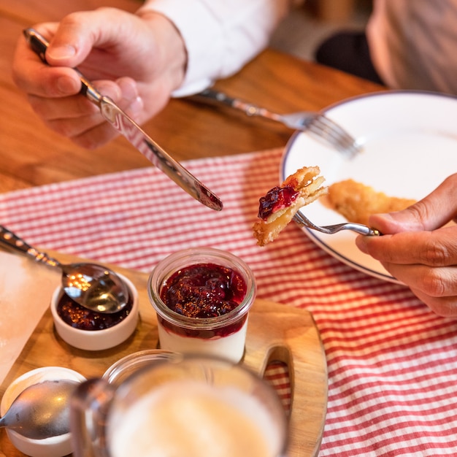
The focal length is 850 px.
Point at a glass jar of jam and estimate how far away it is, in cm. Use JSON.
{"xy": [203, 301], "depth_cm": 60.1}
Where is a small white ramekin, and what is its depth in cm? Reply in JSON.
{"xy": [96, 335], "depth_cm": 62.4}
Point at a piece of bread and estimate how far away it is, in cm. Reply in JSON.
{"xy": [362, 201], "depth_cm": 74.6}
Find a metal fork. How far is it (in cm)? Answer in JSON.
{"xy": [288, 120], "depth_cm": 84.0}
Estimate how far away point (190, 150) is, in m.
0.835
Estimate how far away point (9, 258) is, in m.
0.681
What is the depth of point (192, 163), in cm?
81.7
